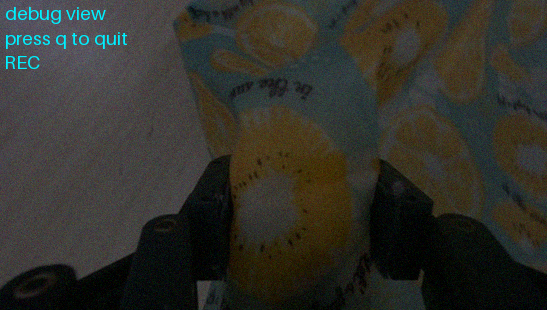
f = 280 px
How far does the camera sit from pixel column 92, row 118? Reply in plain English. 212 millimetres, roughly.
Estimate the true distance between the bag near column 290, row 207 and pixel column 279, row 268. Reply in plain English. roughly 15 millimetres
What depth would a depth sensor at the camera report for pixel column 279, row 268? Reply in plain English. Depth: 70 millimetres.
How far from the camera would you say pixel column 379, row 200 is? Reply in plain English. I'd say 81 millimetres.
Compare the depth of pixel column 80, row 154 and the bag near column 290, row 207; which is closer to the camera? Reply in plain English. The bag near column 290, row 207 is closest.
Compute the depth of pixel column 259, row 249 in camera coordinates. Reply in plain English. Approximately 72 millimetres.
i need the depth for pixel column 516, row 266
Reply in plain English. The depth is 53 millimetres.
